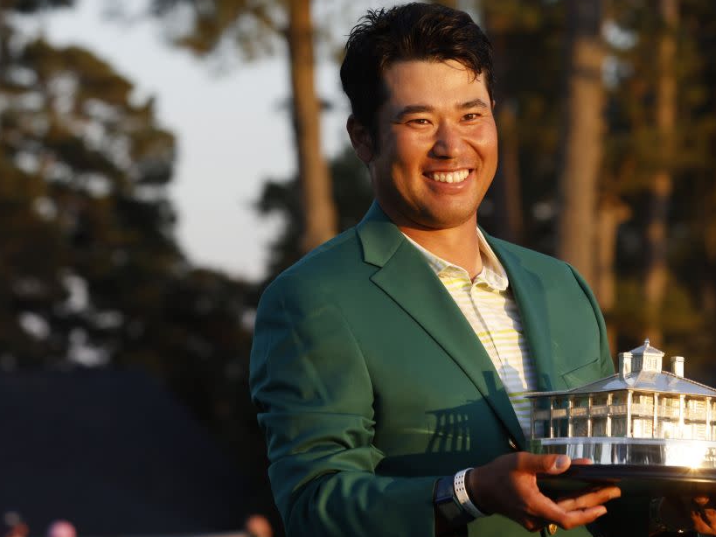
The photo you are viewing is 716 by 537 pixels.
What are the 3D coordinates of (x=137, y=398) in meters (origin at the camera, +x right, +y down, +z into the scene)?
(-5.35, 3.15, 37.67)

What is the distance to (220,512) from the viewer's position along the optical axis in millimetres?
34926

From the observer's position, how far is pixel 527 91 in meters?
33.5

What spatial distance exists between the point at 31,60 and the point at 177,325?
921 centimetres

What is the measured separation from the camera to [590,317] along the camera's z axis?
329 centimetres

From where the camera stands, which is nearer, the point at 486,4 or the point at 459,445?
the point at 459,445

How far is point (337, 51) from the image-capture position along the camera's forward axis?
17136 millimetres

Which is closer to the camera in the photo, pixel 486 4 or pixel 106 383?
pixel 486 4

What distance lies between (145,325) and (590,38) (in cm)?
3017

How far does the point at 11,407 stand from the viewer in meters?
36.7

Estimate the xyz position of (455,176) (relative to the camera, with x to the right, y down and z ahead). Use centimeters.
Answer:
(19, -18, 306)

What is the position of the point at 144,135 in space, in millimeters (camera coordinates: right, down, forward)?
(-6537, -4059, 47599)

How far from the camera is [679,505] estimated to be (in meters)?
2.91

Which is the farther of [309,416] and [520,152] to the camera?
[520,152]

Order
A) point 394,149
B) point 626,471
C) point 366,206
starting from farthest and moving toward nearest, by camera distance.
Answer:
1. point 366,206
2. point 394,149
3. point 626,471

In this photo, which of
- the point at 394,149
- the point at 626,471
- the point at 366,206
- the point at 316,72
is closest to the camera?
the point at 626,471

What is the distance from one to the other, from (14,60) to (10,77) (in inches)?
33.1

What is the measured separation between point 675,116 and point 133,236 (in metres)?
17.9

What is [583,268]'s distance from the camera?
14573mm

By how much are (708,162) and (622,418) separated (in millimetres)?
30870

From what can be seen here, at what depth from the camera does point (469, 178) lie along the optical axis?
3086mm

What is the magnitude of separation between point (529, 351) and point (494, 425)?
0.23m

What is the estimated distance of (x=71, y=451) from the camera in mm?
35657
